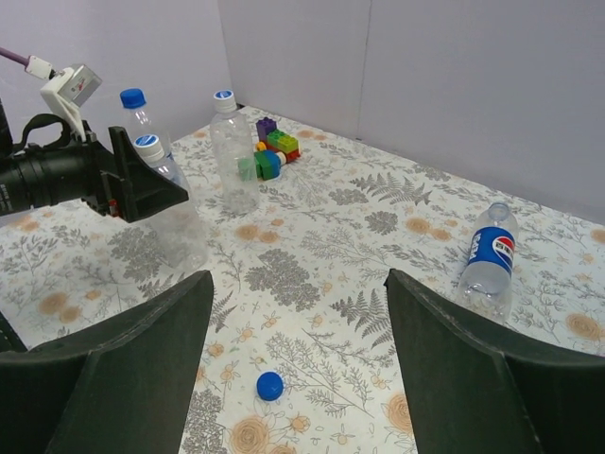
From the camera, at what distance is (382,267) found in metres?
0.559

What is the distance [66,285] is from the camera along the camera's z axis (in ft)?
1.838

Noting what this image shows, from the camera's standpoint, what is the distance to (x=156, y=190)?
1.391 feet

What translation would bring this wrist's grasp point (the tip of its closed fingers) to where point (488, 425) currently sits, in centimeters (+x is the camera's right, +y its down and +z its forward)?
(3.7, 1.8, -7.9)

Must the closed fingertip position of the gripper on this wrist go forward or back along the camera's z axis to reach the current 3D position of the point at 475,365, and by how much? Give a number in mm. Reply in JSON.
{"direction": "back", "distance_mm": 74}

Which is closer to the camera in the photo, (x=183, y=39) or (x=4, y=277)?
(x=4, y=277)

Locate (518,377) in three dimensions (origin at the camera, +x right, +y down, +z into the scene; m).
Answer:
(0.035, 0.024, 0.060)

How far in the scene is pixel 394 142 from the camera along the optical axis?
0.795 meters

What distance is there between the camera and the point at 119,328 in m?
0.087

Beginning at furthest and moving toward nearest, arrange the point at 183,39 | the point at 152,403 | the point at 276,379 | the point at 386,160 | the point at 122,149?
the point at 183,39 → the point at 386,160 → the point at 276,379 → the point at 122,149 → the point at 152,403

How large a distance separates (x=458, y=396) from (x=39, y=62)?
46.3 centimetres

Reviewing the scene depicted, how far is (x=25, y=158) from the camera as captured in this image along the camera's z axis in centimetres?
35.9

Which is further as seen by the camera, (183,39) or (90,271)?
(183,39)

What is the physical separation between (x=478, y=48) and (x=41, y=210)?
838 mm

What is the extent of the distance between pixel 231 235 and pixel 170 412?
1.743ft

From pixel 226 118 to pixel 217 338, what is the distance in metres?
0.316

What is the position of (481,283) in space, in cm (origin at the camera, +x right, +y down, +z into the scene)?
(23.5, 6.8, 48.5)

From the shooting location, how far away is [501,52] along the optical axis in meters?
0.584

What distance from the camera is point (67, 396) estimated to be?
5.9cm

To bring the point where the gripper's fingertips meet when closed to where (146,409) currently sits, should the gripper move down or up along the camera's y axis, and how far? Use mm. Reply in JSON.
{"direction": "down", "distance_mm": 24}

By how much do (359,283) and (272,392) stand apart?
0.200 m

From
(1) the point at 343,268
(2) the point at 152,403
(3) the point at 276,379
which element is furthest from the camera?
(1) the point at 343,268

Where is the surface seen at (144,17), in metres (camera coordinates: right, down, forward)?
(-0.333, -0.449, 0.772)

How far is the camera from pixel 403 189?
70.0cm

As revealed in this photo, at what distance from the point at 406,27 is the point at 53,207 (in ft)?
2.423

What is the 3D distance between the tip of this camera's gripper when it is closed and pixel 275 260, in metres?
0.433

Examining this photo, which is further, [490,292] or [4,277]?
[4,277]
